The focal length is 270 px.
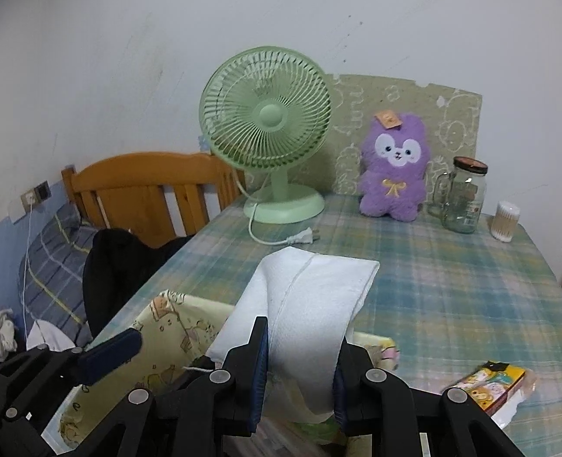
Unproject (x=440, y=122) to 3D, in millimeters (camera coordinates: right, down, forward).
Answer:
(334, -238, 468)

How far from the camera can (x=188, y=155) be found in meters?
0.697

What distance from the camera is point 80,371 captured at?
96 millimetres

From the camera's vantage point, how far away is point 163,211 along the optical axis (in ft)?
2.739

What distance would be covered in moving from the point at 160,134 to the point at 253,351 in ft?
2.581

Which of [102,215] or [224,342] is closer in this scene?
[224,342]

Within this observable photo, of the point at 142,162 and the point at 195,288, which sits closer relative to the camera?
the point at 195,288

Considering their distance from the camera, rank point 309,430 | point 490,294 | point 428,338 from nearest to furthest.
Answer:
1. point 309,430
2. point 428,338
3. point 490,294

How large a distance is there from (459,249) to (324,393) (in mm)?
437

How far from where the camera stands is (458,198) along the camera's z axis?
0.424 m

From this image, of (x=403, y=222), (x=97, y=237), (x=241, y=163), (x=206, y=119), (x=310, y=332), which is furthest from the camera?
(x=97, y=237)

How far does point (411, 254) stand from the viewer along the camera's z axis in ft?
1.313

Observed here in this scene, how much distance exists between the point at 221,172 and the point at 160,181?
0.780 ft

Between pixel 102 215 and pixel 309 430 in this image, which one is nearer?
pixel 309 430

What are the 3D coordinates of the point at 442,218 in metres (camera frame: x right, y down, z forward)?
(0.328, -0.028, 0.477)

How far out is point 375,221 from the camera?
501 millimetres

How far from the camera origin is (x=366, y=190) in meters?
0.512

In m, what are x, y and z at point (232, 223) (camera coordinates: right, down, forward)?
(-0.099, -0.011, 0.536)

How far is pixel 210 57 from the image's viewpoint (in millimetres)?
559

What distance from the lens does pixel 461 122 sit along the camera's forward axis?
1.473ft

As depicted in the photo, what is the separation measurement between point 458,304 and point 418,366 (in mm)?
123

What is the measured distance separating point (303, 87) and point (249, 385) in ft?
1.346

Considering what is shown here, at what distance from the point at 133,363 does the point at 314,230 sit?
14.93 inches
